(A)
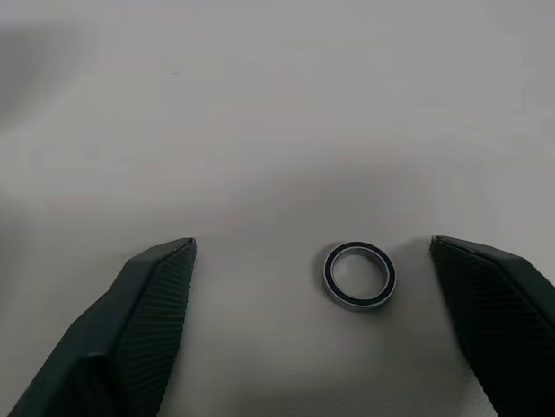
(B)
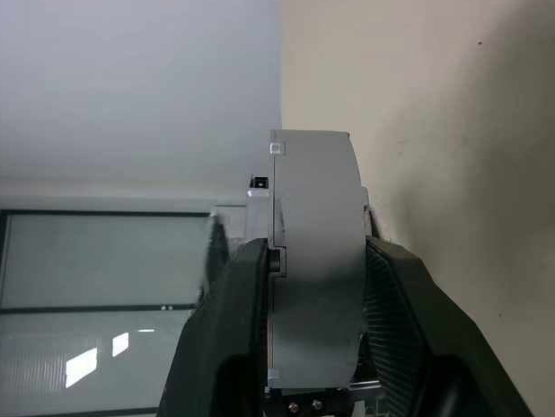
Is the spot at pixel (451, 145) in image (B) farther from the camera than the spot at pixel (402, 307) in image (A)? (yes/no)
Yes.

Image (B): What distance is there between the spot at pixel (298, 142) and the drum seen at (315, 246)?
3.7 cm.

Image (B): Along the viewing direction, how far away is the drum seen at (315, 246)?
8.7 cm.

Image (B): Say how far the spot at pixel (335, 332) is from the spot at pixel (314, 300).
1.2 cm.

